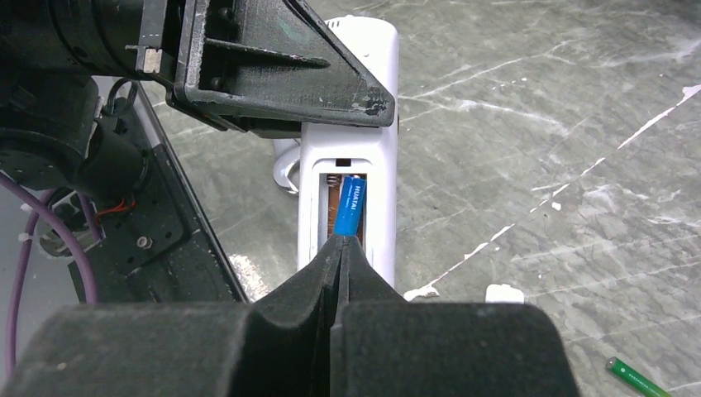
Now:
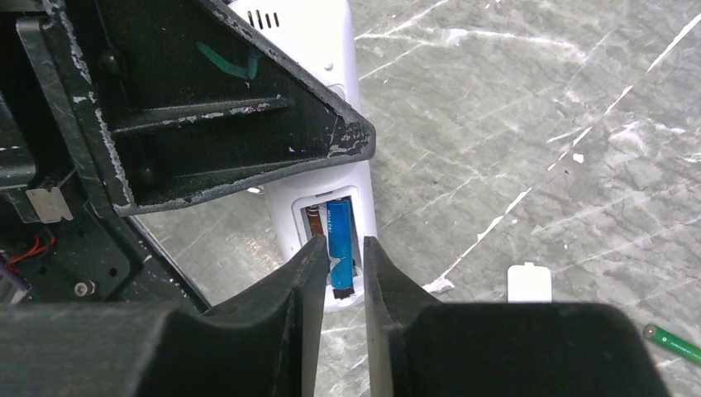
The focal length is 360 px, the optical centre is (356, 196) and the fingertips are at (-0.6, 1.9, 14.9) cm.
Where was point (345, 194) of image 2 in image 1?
[362, 171]
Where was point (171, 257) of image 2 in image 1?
[215, 234]
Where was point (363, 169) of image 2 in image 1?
[379, 147]
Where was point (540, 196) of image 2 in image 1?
[521, 231]
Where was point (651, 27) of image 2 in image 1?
[622, 118]
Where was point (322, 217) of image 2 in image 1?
[338, 190]
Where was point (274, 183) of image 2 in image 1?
[303, 138]
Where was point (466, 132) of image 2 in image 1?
[466, 174]
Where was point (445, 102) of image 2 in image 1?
[452, 149]
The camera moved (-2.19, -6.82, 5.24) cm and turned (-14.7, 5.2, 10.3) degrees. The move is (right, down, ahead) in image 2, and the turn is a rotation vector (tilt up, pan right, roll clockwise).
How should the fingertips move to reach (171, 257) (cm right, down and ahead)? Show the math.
Match in image 1: (215, 234)
Lens distortion: small
Without the rotation = (215, 234) rotated by (14.7, -5.2, -10.3) degrees = (177, 170)
Parallax in y = 170 - 257 = -87 px
Pixels from centre = 170 - 196 = -26 px
Depth = (focal length × move down - pixels from centre × move ahead) / parallax = (360 × (-6.82) - (-26) × 5.24) / (-87) = (-2455.2 - (-136.24)) / (-87) = -2318.96 / (-87) = 26.7 cm
Right of the camera ≈ -13.9 cm
Down from the camera ≈ 4.5 cm
Offset = (right, down, depth) - fingertips = (-13.9, 4.5, 26.7) - (-0.6, 1.9, 14.9) = (-13.3, 2.6, 11.8) cm
Is that point where the fingertips would close? no
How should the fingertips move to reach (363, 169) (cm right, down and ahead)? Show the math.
Match in image 1: (379, 147)
Lens distortion: small
Without the rotation = (379, 147) rotated by (14.7, -5.2, -10.3) degrees = (328, 47)
Parallax in y = 47 - 169 = -122 px
Pixels from centre = 47 - 196 = -149 px
Depth = (focal length × move down - pixels from centre × move ahead) / parallax = (360 × (-6.82) - (-149) × 5.24) / (-122) = (-2455.2 - (-780.76)) / (-122) = -1674.44 / (-122) = 13.7 cm
Right of the camera = (x - centre x) × depth / focal length = (363 - 356) × 13.7 / 360 = 0.3 cm
Down from the camera = (y - centre y) × depth / focal length = (169 - 196) × 13.7 / 360 = -1.0 cm
Offset = (right, down, depth) - fingertips = (0.3, -1.0, 13.7) - (-0.6, 1.9, 14.9) = (0.9, -2.9, -1.2) cm
Is that point where the fingertips would close? no
